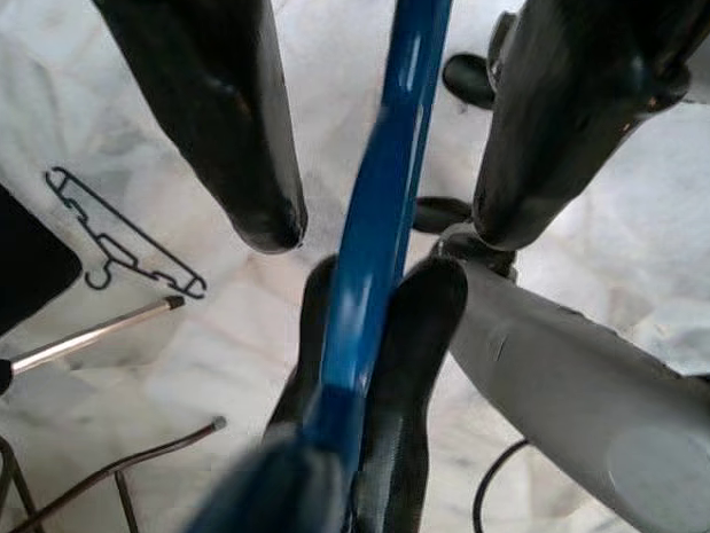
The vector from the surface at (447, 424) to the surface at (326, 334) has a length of 1004 millimeters.
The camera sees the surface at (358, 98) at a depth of 772 millimeters.
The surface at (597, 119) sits 64 millimeters from the camera.
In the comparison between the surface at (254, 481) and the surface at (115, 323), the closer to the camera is the surface at (254, 481).
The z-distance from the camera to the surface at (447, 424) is 1002 millimeters.
